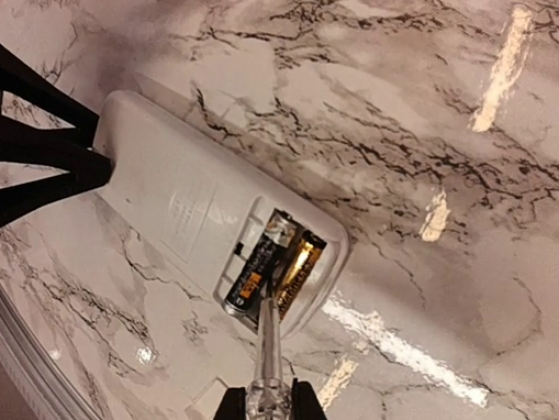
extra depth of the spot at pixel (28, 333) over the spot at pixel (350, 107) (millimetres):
159
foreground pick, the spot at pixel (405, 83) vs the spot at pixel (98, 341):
spot at pixel (405, 83)
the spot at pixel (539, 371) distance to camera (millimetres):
104
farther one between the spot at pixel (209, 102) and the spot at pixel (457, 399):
spot at pixel (209, 102)
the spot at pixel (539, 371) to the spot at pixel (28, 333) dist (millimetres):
379
